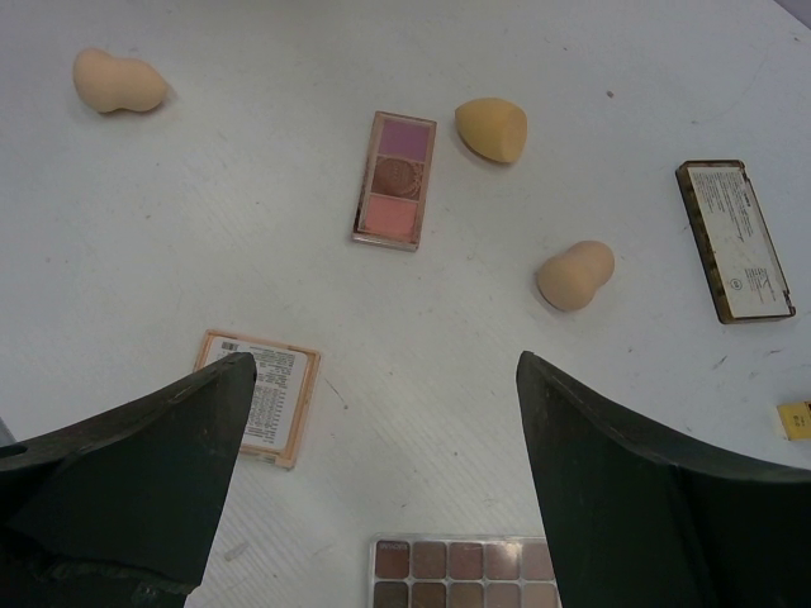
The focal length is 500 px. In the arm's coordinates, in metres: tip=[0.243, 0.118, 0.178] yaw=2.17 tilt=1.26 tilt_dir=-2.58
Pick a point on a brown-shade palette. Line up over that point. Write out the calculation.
Brown-shade palette: at (463, 573)
Where the gripper would land: (364, 434)
Offset right in the image ≈ 0.059 m
Offset up in the image ≈ -0.075 m
Image right, in the arm's axes = (cos(yaw), sin(yaw)) = (cos(2.17), sin(2.17)) = (-0.564, 0.826)
Image up, in the arm's axes = (-sin(yaw), cos(yaw)) = (-0.826, -0.564)
Move = offset right × image right + offset up × image up = 0.059 × (-0.564, 0.826) + (-0.075) × (-0.826, -0.564) = (0.029, 0.091) m
Goal = tip + move = (0.243, 0.118) + (0.029, 0.091) = (0.272, 0.209) m
Length of the move = √(0.029² + 0.091²) = 0.096 m
Lined up before the move (within 0.02 m)? 0.096 ≥ 0.02, so no
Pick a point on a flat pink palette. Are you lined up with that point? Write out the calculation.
Flat pink palette: at (394, 179)
Where the gripper would land: (364, 434)
Offset right in the image ≈ 0.014 m
Offset up in the image ≈ 0.177 m
Image right, in the arm's axes = (cos(yaw), sin(yaw)) = (cos(2.17), sin(2.17)) = (-0.564, 0.826)
Image up, in the arm's axes = (-sin(yaw), cos(yaw)) = (-0.826, -0.564)
Move = offset right × image right + offset up × image up = 0.014 × (-0.564, 0.826) + 0.177 × (-0.826, -0.564) = (-0.154, -0.088) m
Goal = tip + move = (0.243, 0.118) + (-0.154, -0.088) = (0.089, 0.030) m
Length of the move = √((-0.154)² + (-0.088)²) = 0.177 m
Lined up (within 0.02 m)? 0.177 ≥ 0.02, so no
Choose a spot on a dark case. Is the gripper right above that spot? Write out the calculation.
Dark case: at (735, 240)
Where the gripper would land: (364, 434)
Offset right in the image ≈ 0.265 m
Offset up in the image ≈ 0.143 m
Image right, in the arm's axes = (cos(yaw), sin(yaw)) = (cos(2.17), sin(2.17)) = (-0.564, 0.826)
Image up, in the arm's axes = (-sin(yaw), cos(yaw)) = (-0.826, -0.564)
Move = offset right × image right + offset up × image up = 0.265 × (-0.564, 0.826) + 0.143 × (-0.826, -0.564) = (-0.268, 0.138) m
Goal = tip + move = (0.243, 0.118) + (-0.268, 0.138) = (-0.025, 0.256) m
Length of the move = √((-0.268)² + 0.138²) = 0.301 m
Lined up (within 0.02 m)? 0.301 ≥ 0.02, so no
